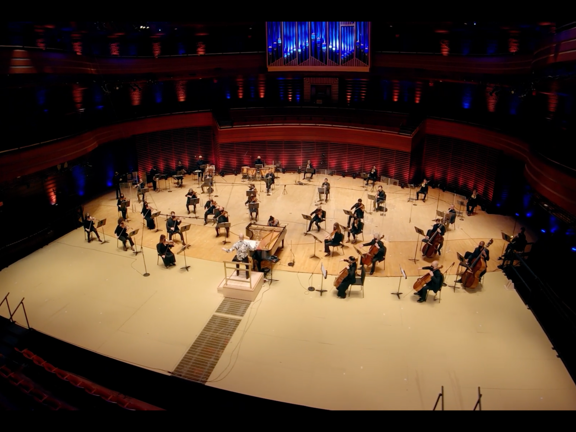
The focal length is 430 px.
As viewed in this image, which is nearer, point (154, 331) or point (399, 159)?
point (154, 331)

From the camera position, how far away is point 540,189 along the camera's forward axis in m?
11.5

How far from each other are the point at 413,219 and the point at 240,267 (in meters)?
7.69

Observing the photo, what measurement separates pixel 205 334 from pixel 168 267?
359 cm

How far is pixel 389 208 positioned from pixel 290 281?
728 centimetres

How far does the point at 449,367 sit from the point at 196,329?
557 cm

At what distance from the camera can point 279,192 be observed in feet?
64.0

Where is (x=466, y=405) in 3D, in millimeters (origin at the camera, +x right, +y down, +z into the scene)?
(3285, 3479, 7875)

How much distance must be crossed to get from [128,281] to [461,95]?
1613 centimetres

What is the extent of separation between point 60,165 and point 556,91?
16.4 metres

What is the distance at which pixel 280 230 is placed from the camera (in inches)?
527

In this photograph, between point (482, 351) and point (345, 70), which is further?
point (345, 70)

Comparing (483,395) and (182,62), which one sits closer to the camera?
(483,395)

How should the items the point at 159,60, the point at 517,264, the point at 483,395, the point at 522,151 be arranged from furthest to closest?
1. the point at 159,60
2. the point at 522,151
3. the point at 517,264
4. the point at 483,395

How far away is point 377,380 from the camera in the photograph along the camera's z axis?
8.45 m

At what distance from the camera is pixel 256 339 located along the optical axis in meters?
9.60

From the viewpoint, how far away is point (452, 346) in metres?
9.40

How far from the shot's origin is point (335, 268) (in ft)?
41.8

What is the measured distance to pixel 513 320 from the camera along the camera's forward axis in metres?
10.3

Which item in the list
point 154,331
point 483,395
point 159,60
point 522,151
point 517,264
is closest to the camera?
point 483,395

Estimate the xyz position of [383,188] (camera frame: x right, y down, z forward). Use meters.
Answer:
(4.55, -1.32, 20.31)

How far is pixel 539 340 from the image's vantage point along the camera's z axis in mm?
9598

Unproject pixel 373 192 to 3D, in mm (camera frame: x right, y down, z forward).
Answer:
(3860, -1068, 19436)
